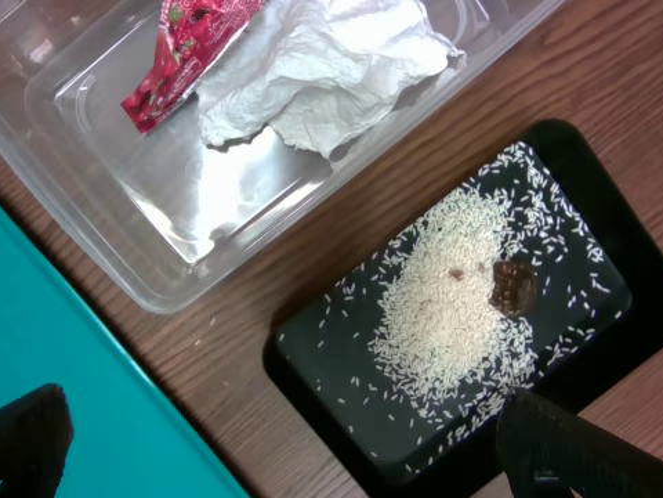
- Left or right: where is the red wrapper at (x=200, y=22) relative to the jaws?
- left
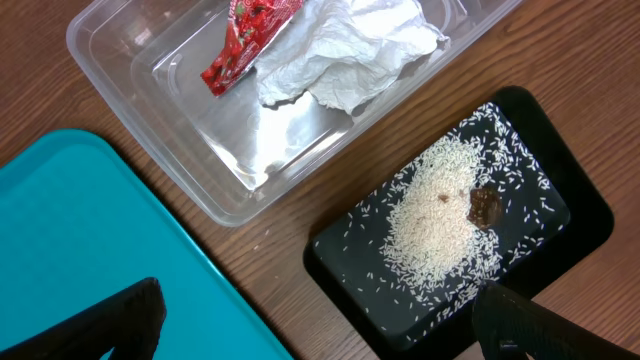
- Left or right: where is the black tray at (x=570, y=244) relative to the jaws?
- right
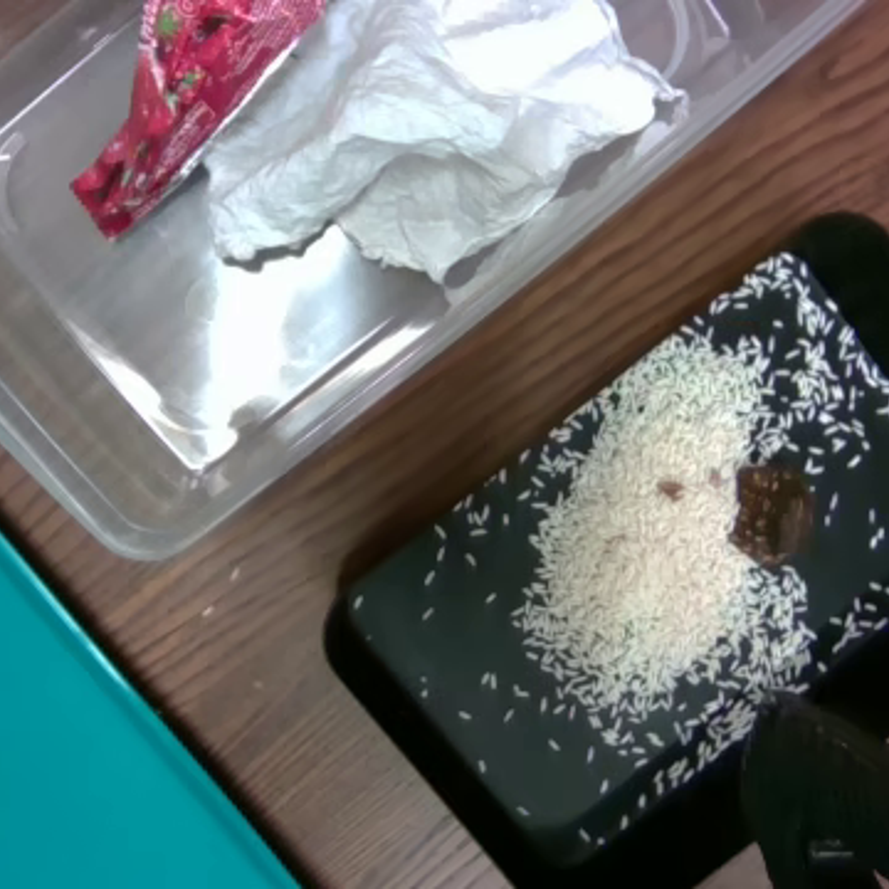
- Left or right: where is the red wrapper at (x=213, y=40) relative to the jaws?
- left
